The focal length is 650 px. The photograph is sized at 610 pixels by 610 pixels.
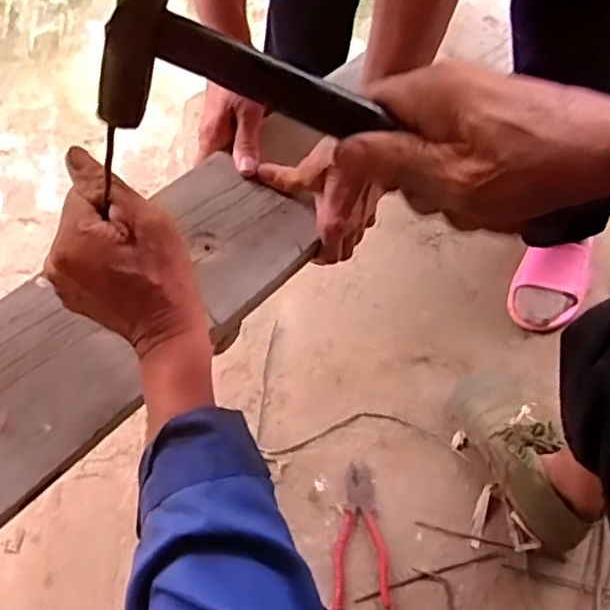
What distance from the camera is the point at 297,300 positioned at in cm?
100.1

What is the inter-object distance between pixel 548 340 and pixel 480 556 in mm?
316

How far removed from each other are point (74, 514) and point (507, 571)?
581mm

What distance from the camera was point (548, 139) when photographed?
0.284m

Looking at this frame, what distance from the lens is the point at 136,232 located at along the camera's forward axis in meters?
0.379

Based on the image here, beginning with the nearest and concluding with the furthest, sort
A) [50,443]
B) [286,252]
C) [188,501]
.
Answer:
[188,501] → [50,443] → [286,252]

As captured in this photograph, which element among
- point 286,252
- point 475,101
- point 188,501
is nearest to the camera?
point 475,101

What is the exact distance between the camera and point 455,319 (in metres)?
0.954

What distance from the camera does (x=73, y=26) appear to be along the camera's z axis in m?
1.282

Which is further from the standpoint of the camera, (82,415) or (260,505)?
(82,415)

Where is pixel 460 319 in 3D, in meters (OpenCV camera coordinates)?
(0.227, 0.023, 0.953)

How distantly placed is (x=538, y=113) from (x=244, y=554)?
260 millimetres

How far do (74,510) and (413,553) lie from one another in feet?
1.528

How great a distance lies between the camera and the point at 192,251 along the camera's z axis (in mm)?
538

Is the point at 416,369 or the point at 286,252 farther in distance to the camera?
the point at 416,369

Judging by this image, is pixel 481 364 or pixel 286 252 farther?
pixel 481 364

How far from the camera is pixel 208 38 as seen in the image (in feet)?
0.987

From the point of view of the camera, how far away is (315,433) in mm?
915

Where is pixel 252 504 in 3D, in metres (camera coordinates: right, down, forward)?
(-0.029, 0.111, 0.353)

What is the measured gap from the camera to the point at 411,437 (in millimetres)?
894

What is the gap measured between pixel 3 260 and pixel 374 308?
24.27 inches

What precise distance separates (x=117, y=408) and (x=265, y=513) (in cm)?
15.4

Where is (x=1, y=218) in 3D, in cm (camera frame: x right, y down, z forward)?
(-51.8, -14.5, 111.2)
